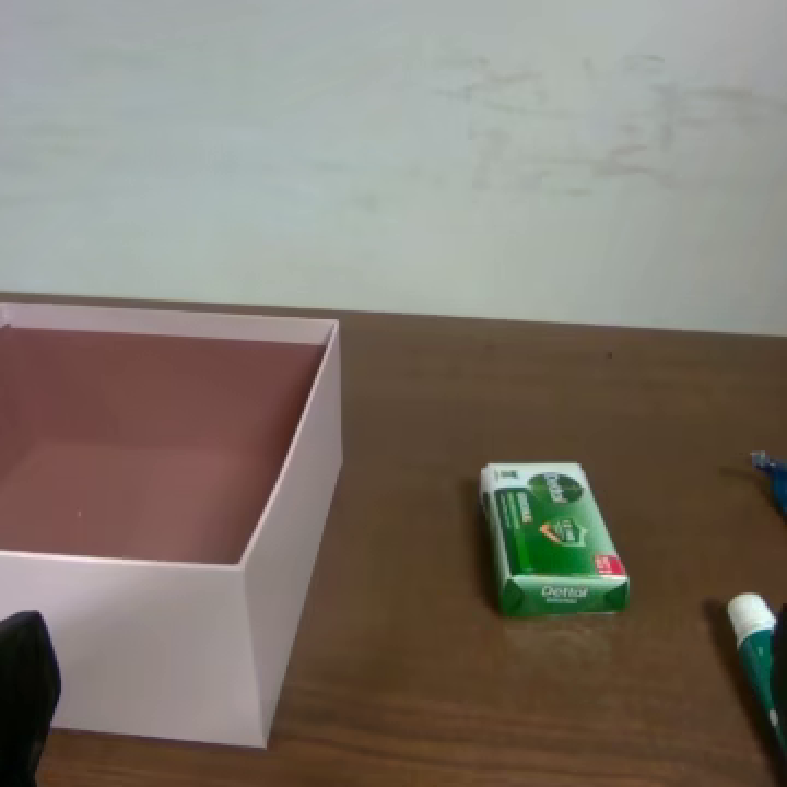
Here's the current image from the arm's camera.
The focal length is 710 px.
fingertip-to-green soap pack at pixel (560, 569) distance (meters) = 0.23
